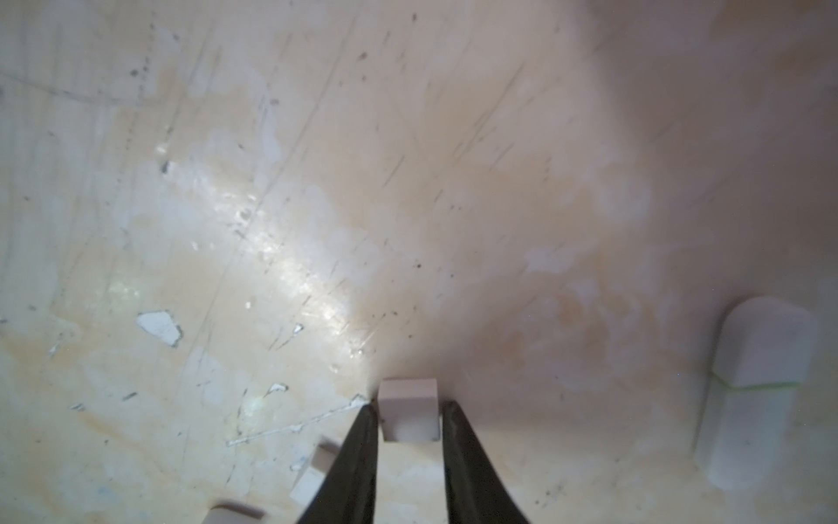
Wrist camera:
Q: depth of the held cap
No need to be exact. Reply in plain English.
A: 9 cm from the camera.
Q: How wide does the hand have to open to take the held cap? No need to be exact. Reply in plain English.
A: 2 cm or so.
